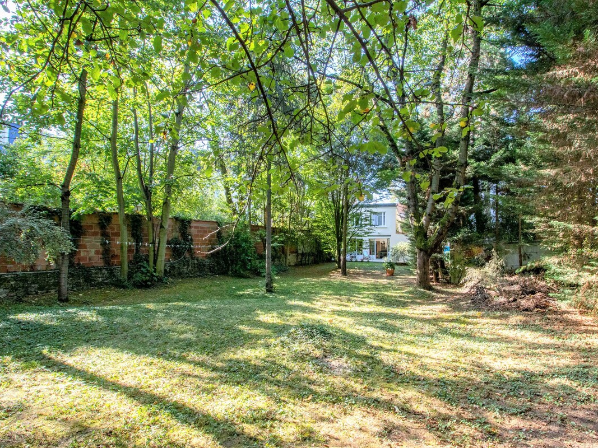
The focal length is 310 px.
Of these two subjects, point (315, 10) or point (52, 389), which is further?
point (52, 389)

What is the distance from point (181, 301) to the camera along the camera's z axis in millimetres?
6269

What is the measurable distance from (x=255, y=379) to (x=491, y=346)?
2.95 m

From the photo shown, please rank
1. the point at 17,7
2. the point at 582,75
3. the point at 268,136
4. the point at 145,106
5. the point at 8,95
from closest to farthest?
the point at 8,95
the point at 268,136
the point at 17,7
the point at 582,75
the point at 145,106

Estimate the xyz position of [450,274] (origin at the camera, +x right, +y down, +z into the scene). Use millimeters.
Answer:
(4355, 1463, 8761)

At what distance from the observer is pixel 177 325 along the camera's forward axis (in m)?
4.28

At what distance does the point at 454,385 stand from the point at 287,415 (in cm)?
156

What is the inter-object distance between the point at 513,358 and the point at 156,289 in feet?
24.0

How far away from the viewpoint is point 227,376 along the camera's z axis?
2.81 meters

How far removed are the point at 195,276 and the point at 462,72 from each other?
9.19m

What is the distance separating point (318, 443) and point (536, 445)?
4.55 feet

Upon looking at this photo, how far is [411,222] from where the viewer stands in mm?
7972

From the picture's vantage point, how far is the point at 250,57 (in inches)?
58.6

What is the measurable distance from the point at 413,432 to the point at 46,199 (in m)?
10.3

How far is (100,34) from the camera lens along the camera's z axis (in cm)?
422

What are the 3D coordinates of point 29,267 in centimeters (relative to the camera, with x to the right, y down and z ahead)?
(-512, 83, 585)

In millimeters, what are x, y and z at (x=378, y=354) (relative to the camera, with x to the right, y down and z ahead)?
(893, 1464, 3424)

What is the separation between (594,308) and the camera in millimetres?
4491

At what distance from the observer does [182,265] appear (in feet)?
31.3

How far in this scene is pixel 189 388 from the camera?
2.56 meters

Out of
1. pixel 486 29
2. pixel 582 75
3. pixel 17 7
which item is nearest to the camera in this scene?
pixel 17 7

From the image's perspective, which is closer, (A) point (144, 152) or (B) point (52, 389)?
(B) point (52, 389)

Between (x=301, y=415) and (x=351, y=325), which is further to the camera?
(x=351, y=325)
